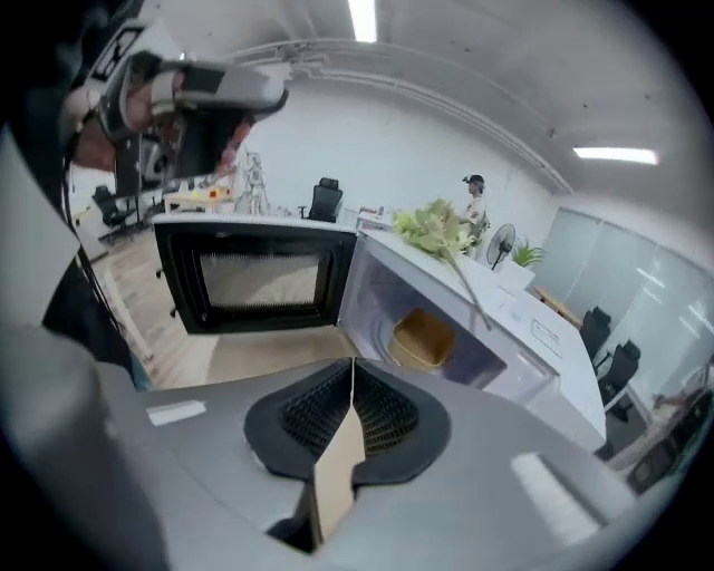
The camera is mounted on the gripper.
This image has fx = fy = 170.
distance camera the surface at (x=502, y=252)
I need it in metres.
2.778 metres
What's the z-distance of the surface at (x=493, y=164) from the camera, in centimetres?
233.6 centimetres
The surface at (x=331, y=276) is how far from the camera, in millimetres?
373 millimetres
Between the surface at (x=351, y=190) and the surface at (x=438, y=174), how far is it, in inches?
64.2 inches
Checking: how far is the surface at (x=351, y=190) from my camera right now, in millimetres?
2846 millimetres
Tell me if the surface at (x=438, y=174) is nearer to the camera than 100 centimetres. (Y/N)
N
